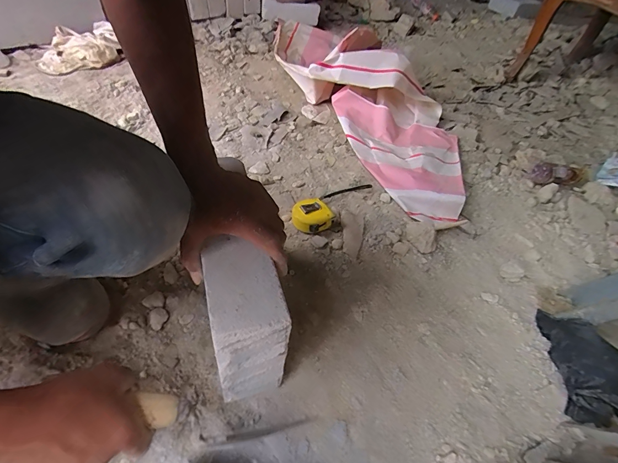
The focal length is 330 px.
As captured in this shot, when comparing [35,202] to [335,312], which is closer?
[35,202]

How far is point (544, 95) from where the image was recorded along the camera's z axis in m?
1.199

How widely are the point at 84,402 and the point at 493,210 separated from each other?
31.06 inches

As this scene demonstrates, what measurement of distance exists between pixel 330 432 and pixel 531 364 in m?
0.335

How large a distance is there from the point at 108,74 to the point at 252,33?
59.3 cm

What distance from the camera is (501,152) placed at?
899 millimetres

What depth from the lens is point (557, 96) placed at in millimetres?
1137

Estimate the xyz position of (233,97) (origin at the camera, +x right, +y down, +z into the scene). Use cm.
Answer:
(-23.2, -41.2, 102.8)

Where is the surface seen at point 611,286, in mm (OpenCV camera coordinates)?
(494, 90, 546)

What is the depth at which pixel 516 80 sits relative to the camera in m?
1.218

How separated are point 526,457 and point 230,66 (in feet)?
4.171

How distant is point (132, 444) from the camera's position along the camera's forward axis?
310mm

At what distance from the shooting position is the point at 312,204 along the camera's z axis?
0.667m

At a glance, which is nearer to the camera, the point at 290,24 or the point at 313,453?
the point at 313,453

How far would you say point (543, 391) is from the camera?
0.498m

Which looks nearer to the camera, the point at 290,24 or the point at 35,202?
the point at 35,202

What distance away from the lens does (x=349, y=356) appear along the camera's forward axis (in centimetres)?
50.7

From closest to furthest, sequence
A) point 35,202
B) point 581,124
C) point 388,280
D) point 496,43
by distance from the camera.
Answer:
point 35,202 < point 388,280 < point 581,124 < point 496,43

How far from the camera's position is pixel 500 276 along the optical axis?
2.068 ft

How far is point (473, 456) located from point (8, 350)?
2.116 ft

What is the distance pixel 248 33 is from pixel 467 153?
39.64 inches

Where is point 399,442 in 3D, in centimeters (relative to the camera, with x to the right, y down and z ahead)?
(12.0, 28.0, 44.1)

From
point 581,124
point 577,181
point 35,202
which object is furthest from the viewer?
point 581,124
